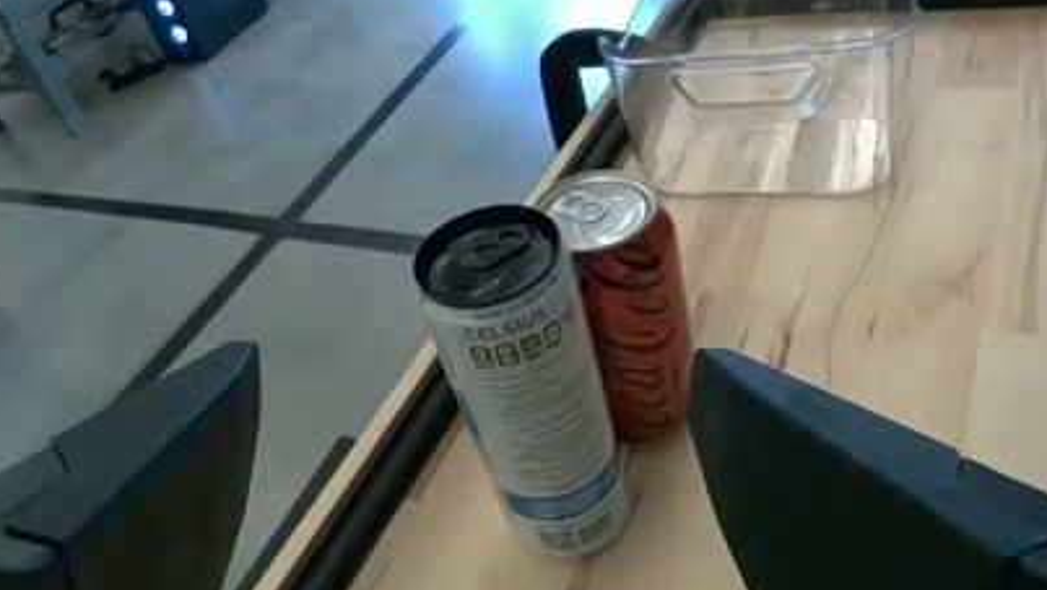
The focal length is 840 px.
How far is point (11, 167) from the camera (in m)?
3.130
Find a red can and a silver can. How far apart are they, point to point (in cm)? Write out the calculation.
Red can: pixel (606, 209), depth ≈ 35.4 cm
Silver can: pixel (502, 307), depth ≈ 28.0 cm
Difference in the image plane ≈ 6.3 cm
Depth difference = 35.4 - 28.0 = 7.4 cm
Total distance = √(difference in the image plane² + depth difference²) = √(6.3² + 7.4²) = 9.7 cm
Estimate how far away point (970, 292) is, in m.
0.413
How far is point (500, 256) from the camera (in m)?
0.299
